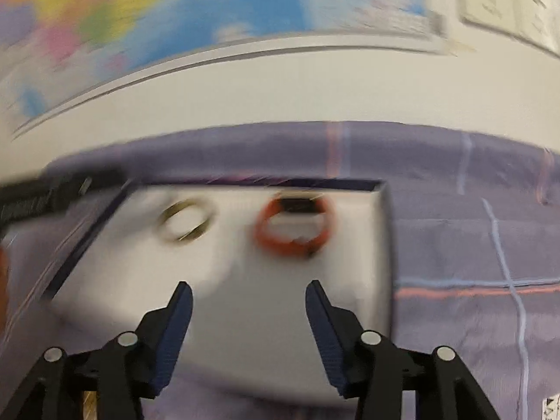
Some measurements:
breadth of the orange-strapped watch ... 67 millimeters
